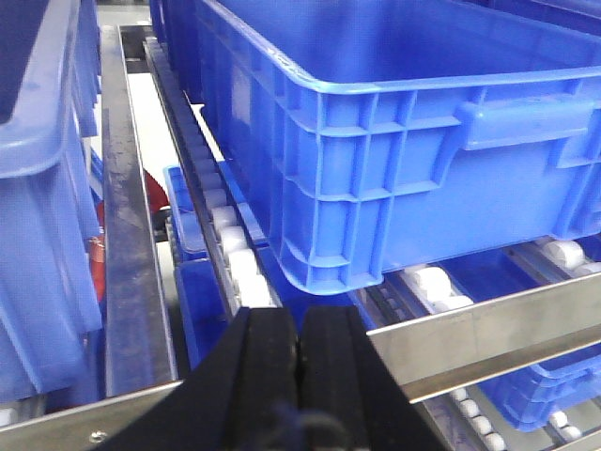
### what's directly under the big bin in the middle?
White rollers set in metal rails are under the big bin.

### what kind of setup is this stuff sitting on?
Metal rack with roller tracks

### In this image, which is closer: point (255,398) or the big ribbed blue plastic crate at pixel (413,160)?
Point (255,398)

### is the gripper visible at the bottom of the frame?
Yes, dark gripper parts show at the bottom edge.

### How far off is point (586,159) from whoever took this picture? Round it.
About 37 cm

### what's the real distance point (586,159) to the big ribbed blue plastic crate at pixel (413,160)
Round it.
About 17 cm

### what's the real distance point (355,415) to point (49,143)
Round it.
About 16 cm

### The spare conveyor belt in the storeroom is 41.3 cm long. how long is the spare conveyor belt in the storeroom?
The spare conveyor belt is 41.3 cm long.

